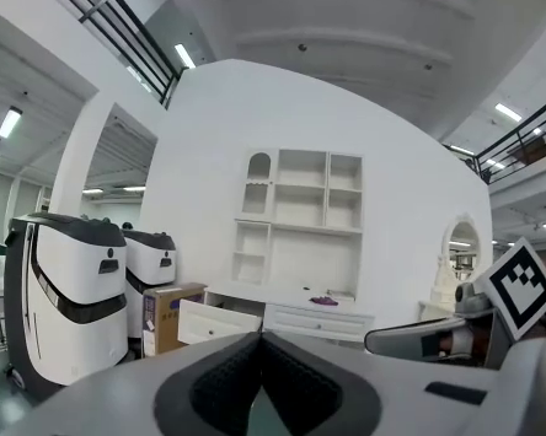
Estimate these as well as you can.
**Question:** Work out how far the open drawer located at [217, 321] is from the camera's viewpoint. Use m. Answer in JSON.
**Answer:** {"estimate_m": 0.71}

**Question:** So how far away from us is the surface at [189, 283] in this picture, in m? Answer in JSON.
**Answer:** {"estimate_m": 1.44}

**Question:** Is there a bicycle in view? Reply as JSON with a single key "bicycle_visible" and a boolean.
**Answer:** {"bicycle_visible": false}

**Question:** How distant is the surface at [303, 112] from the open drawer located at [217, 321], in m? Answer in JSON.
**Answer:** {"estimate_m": 2.01}

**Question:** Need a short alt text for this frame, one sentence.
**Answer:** Fisheye wrist-camera view of a white shelving unit with drawers against a white wall in a large indoor space.

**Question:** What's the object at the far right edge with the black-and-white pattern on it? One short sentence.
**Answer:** It's a square fiducial marker tag, tilted on its corner.

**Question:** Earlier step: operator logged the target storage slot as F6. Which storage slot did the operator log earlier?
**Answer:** Slot F6

